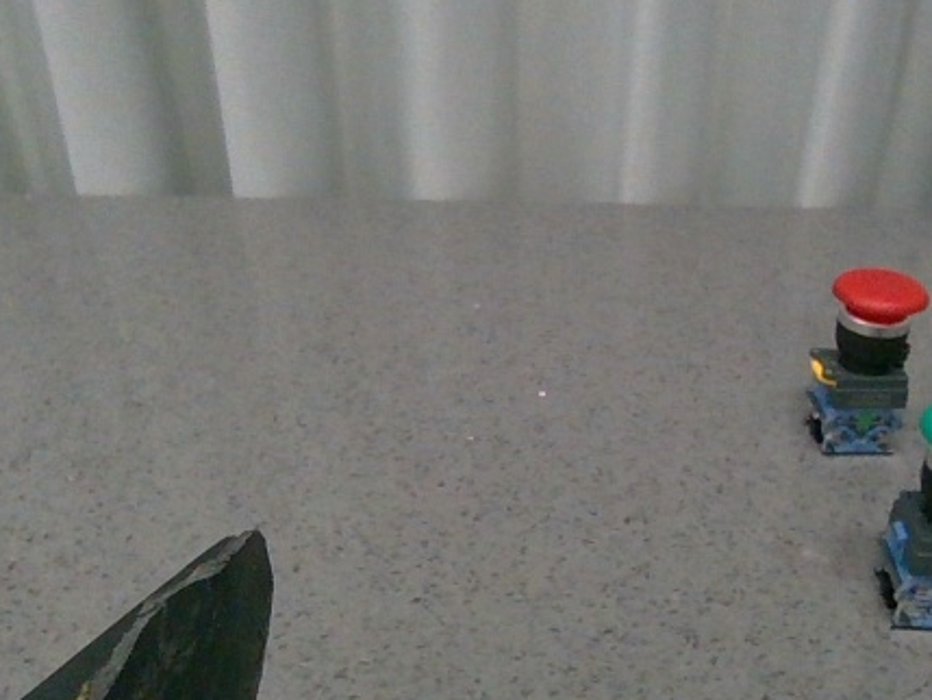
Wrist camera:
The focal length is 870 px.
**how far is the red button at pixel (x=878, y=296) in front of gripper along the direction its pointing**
244 mm.

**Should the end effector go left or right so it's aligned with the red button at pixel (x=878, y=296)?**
Right.

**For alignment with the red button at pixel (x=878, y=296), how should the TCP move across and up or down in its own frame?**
133 mm right, 82 mm down.

